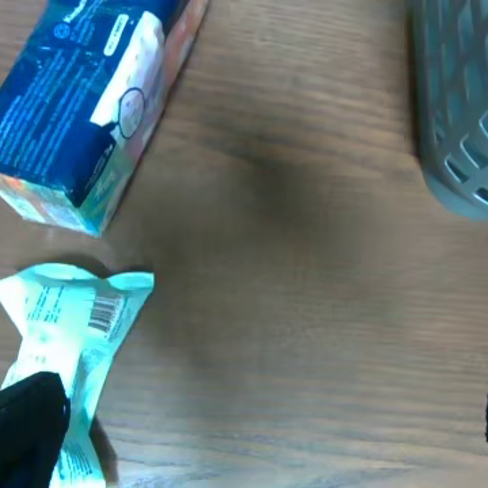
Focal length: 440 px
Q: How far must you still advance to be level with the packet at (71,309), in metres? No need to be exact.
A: 0.11
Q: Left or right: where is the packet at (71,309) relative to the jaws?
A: left
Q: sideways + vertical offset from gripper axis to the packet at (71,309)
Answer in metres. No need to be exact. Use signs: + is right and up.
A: [-0.10, -0.05]
